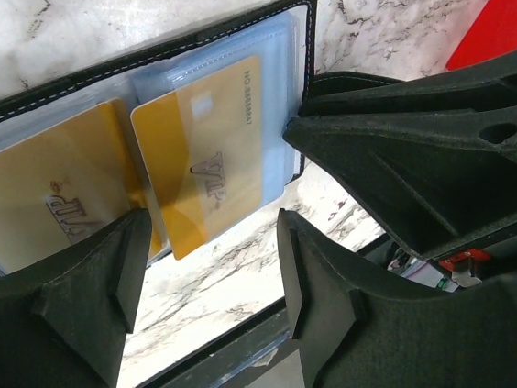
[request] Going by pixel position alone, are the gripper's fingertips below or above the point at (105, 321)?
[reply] In the frame, the gripper's fingertips are above the point at (105, 321).
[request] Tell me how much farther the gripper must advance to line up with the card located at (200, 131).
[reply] 17 millimetres ahead.
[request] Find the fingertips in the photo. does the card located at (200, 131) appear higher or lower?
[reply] In the photo, the card located at (200, 131) appears higher than the fingertips.
